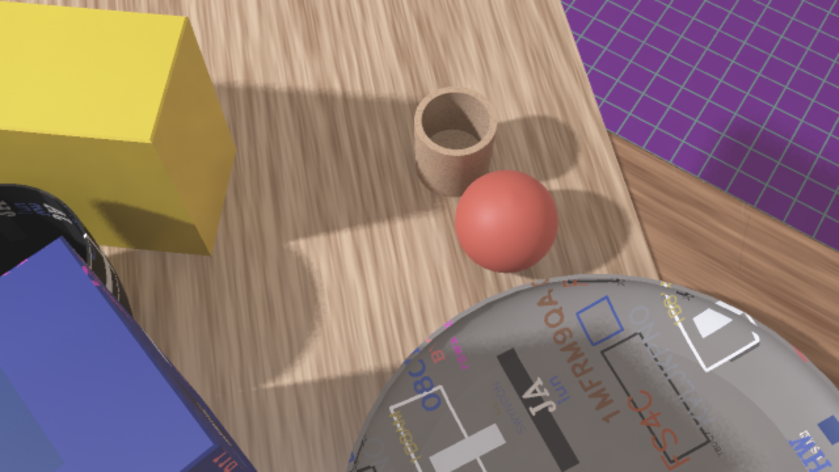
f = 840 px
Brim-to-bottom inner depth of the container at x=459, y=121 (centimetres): 3
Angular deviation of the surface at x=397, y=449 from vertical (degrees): 69
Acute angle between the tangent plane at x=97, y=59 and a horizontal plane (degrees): 0
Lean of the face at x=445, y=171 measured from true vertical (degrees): 1
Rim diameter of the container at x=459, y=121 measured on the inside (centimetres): 3
